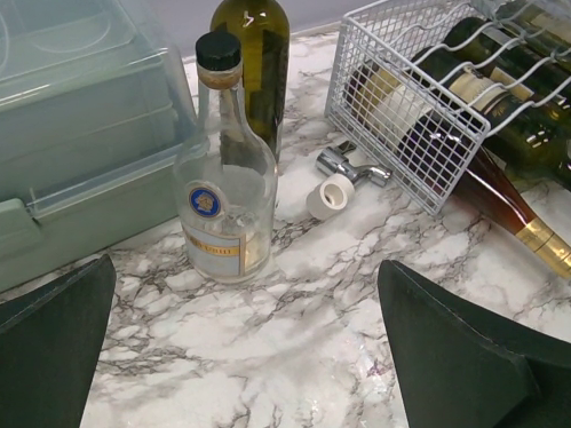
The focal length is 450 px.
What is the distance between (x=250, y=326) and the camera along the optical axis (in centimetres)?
43.7

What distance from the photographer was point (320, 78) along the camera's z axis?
65.9 cm

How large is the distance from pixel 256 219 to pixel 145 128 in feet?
0.41

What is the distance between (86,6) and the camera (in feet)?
1.20

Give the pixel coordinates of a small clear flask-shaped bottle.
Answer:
[224, 191]

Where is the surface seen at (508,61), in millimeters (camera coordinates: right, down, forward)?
(270, -185, 550)

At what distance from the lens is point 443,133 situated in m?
0.47

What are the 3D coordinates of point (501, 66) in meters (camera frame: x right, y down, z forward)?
(0.262, -0.179, 0.552)

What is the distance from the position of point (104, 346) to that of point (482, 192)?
0.42m

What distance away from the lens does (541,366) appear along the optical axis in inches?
2.55

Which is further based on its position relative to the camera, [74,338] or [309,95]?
[309,95]

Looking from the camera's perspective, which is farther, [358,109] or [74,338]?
[358,109]

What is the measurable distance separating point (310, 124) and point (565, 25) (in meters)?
0.30

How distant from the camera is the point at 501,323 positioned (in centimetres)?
9.3

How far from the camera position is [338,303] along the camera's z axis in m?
0.46

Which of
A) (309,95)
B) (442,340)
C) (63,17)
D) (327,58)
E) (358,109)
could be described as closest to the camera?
(442,340)

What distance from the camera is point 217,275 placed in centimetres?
43.7

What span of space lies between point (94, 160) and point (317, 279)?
247mm
